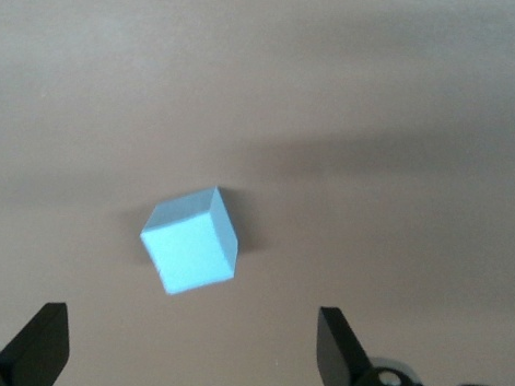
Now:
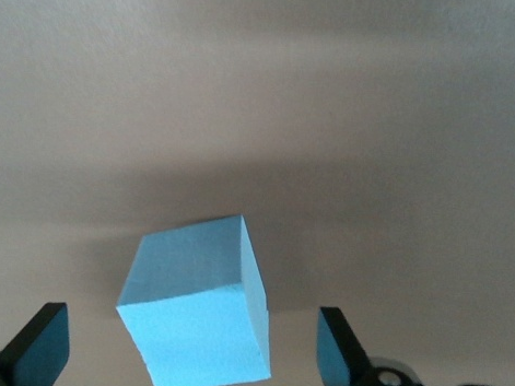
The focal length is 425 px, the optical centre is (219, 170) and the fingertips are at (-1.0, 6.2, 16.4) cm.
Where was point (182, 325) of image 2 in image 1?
[180, 240]
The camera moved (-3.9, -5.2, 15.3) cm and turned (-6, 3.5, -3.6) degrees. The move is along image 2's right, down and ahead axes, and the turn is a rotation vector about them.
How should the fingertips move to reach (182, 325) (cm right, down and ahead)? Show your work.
In image 1: (180, 240)
Lens distortion: small
Without the rotation = (180, 240) rotated by (6, -3.5, 3.6) degrees = (151, 192)
Disparity in y = 192 - 325 = -133 px
Pixels from centre = 192 - 170 = 22 px
Depth = (focal length * move down - pixels from centre * move ahead) / disparity = (425 * (-5.2) - 22 * 15.3) / (-133) = (-2210 - 336.6) / (-133) = -2546.6 / (-133) = 19.1 cm
Right of the camera = (x - centre x) * depth / focal length = (182 - 219) * 19.1 / 425 = -1.7 cm
Down from the camera = (y - centre y) * depth / focal length = (325 - 170) * 19.1 / 425 = 7.0 cm
From the fingertips = (right, down, depth) - fingertips = (-1.7, 7.0, 19.1) - (-1.0, 6.2, 16.4) = (-0.7, 0.8, 2.7) cm
Would closing now pinch that exact spot? no
